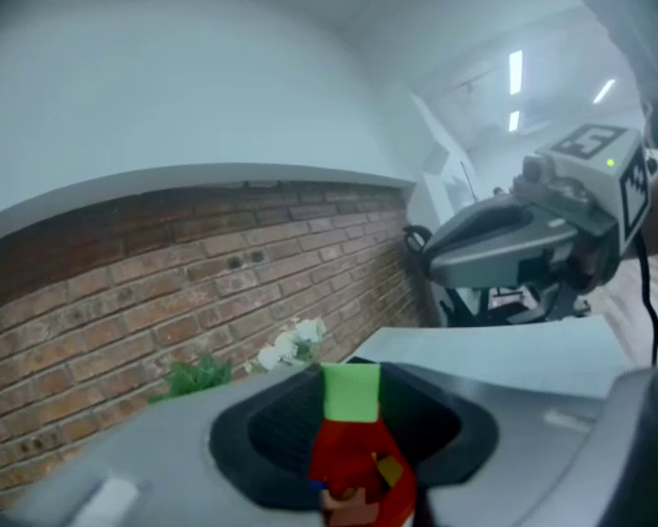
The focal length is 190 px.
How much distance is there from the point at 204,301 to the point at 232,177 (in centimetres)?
33.6

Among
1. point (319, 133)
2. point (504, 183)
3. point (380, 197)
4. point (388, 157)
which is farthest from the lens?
point (504, 183)

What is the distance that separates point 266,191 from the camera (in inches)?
24.34

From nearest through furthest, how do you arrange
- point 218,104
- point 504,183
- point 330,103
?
point 218,104, point 330,103, point 504,183

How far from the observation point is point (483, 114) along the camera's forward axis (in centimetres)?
257.0

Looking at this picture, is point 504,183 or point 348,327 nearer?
point 348,327

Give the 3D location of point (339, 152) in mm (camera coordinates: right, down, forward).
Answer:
(35, -417, 676)

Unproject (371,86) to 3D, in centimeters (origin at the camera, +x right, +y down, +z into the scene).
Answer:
(28.0, -125.8, 108.4)

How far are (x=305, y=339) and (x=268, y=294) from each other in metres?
0.22

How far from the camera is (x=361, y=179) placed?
2.725 feet

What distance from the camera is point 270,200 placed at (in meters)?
0.62

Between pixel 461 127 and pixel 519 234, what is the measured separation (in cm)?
475.0

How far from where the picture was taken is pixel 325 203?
769 mm

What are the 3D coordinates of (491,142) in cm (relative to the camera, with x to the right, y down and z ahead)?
(358.3, -277.3, 313.8)

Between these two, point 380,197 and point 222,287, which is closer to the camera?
point 222,287

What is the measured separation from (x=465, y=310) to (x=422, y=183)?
79.5cm

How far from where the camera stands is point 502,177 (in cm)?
323.3

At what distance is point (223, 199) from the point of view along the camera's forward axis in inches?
20.64

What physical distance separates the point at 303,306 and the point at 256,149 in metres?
0.48

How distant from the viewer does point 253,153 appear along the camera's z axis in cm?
46.2

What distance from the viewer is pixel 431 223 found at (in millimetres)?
1125

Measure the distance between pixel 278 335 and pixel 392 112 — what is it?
142.7cm

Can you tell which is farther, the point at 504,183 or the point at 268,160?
the point at 504,183
